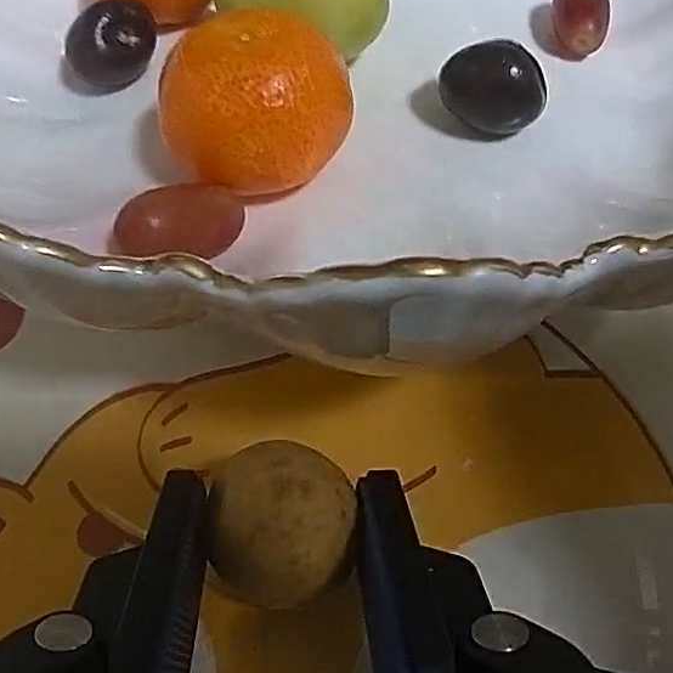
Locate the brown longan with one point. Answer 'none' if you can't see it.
[281, 525]
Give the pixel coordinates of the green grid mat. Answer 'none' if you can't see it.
none
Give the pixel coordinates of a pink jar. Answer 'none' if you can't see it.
none
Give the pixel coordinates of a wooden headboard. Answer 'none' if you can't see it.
none
